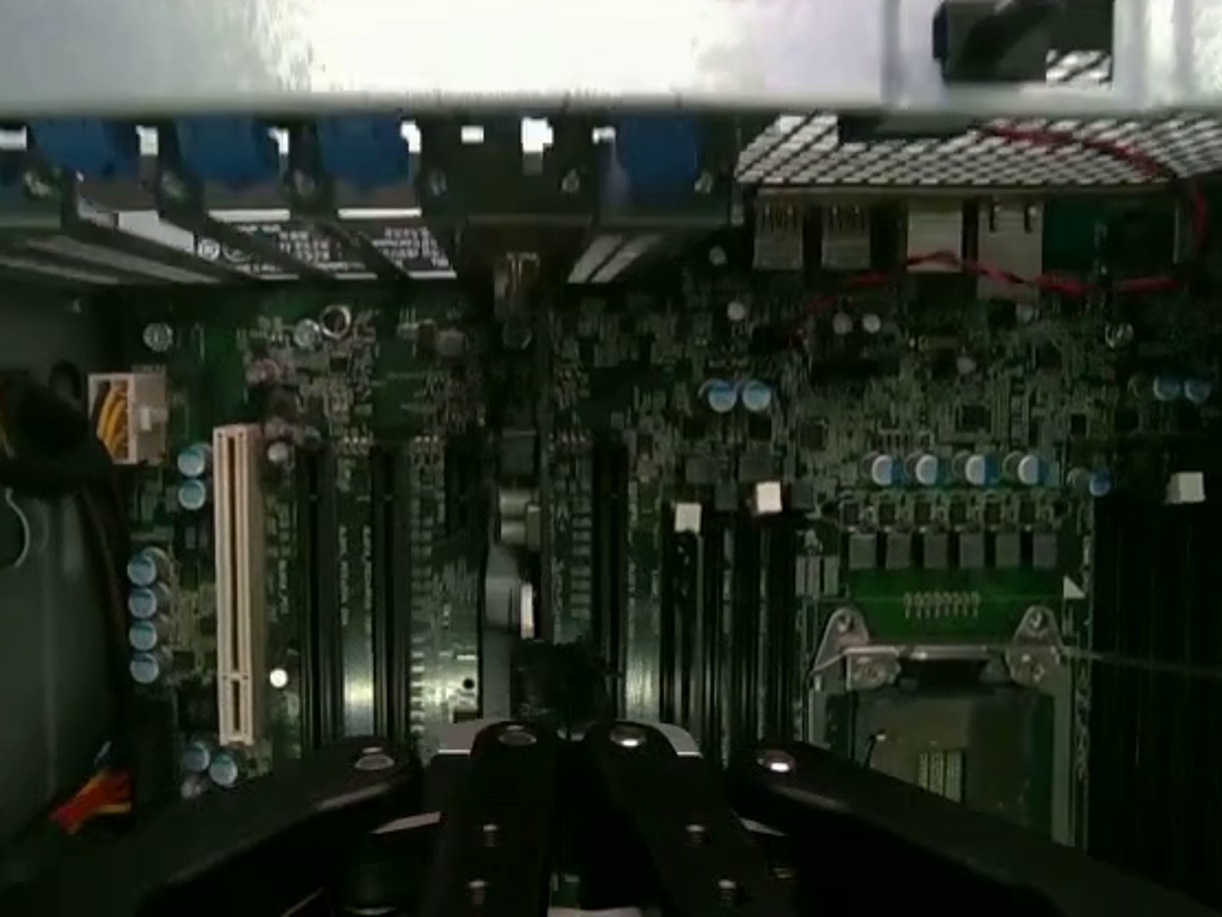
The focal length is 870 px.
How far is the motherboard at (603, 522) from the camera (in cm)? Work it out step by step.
True span ≈ 27.4 cm
Edges: (132, 522), (1095, 522)
Span in pixels = 1095 − 132 = 963 px
Depth = focal length × true span ÷ span in pixels = 870 × 27.4 ÷ 963 = 24.8 cm
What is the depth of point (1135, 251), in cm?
23.8
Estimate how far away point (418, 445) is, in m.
0.243
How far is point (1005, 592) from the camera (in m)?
0.245
